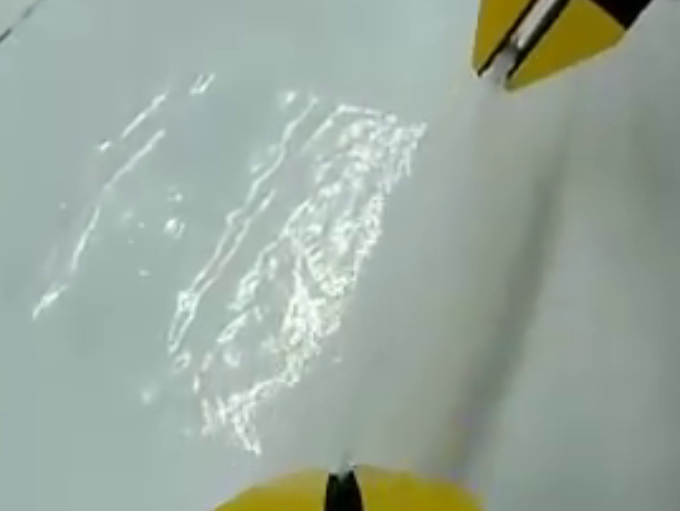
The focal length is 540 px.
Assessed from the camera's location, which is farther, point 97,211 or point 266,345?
point 97,211

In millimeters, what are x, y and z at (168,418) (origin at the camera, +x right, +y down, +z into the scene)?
(-67, 64, 196)

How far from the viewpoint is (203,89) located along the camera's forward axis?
0.988 feet

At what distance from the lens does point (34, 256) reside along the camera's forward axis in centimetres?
25.6

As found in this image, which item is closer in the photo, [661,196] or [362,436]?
[362,436]

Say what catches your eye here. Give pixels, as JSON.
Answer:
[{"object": "clear plastic zip bag", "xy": [266, 246]}]

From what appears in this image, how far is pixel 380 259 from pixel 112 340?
12.2cm

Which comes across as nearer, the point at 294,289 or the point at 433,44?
the point at 294,289

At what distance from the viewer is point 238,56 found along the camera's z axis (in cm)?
31.3

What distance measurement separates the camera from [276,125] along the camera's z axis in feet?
0.893

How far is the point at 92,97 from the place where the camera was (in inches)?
12.80

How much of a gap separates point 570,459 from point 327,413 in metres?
0.087

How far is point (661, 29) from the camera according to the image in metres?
0.266

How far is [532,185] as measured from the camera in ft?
0.734

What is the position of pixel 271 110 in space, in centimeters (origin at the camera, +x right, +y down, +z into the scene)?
(-3.7, -7.8, 28.0)

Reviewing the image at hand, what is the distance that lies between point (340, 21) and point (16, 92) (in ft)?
0.863

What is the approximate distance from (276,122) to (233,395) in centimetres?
14.4

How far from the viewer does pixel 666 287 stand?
186 millimetres
